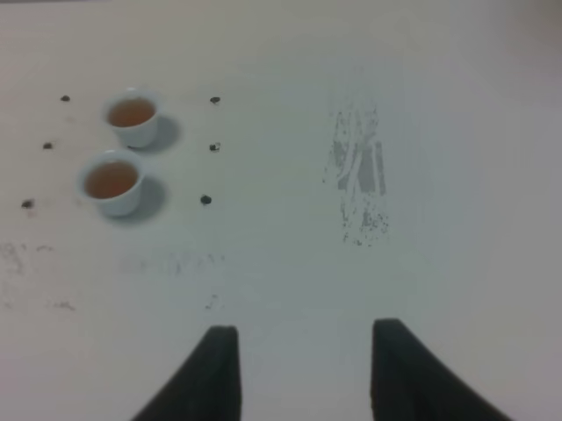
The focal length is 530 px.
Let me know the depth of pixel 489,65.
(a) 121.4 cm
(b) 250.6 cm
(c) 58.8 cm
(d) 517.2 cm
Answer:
c
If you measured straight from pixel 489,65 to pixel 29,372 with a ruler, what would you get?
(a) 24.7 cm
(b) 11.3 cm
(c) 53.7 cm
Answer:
c
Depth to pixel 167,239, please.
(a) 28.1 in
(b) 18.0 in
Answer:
b
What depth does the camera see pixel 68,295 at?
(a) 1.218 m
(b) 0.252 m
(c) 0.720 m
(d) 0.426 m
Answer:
d
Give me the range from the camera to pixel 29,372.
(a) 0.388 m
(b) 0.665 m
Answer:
a
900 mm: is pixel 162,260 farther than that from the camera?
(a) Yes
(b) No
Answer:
b
